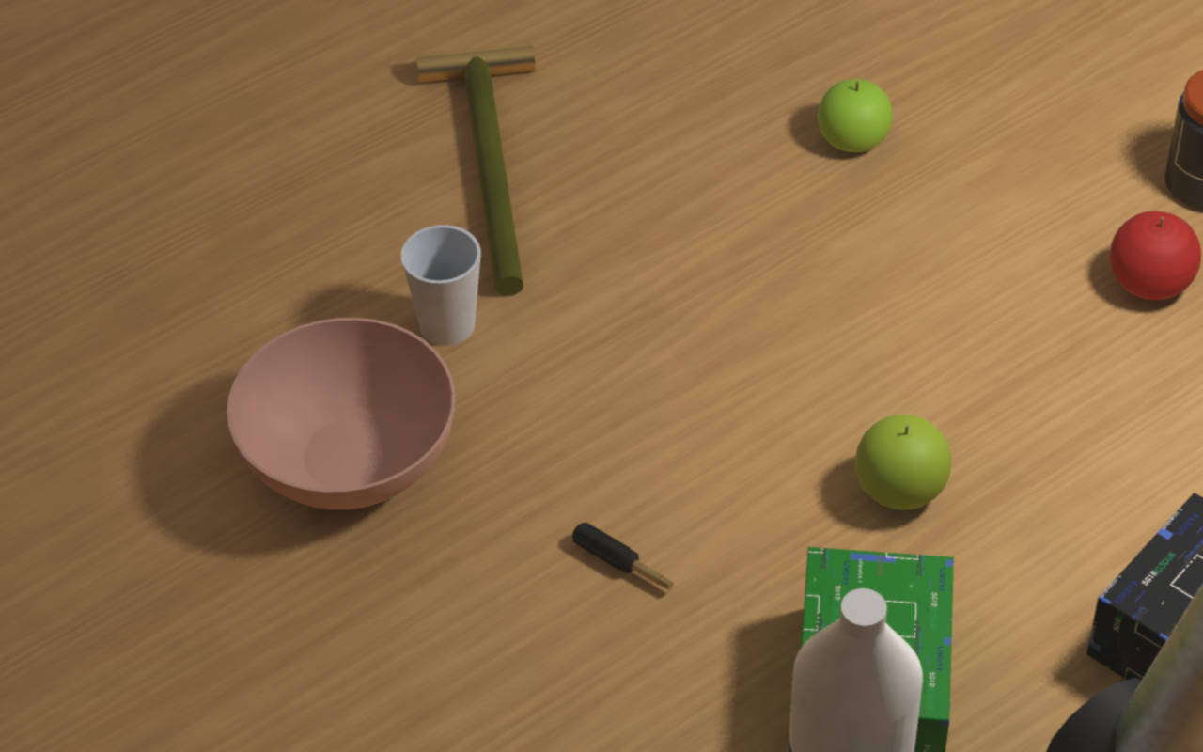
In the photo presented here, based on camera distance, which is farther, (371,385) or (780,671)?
(371,385)

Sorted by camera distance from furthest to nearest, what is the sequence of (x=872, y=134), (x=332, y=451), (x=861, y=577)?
1. (x=872, y=134)
2. (x=332, y=451)
3. (x=861, y=577)

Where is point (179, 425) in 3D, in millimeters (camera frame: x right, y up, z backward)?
(-358, -42, -2345)

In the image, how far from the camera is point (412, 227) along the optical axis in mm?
2492

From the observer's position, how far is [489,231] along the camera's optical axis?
246.0 cm

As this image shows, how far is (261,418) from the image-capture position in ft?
7.582

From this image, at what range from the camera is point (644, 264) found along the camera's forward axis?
96.70 inches

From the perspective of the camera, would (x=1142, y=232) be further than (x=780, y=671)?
Yes

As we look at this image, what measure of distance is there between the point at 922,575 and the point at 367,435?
1.633 feet

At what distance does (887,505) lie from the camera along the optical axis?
2247mm

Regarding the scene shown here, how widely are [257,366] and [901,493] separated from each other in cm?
54.3

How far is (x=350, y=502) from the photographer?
2.220 metres

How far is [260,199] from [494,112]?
23.1 centimetres

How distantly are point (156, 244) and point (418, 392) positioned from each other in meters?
0.320

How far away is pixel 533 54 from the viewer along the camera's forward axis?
260.2 centimetres

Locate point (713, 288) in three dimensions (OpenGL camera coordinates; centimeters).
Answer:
(9.9, 7.7, -243.6)

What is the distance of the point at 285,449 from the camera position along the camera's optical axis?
7.593ft
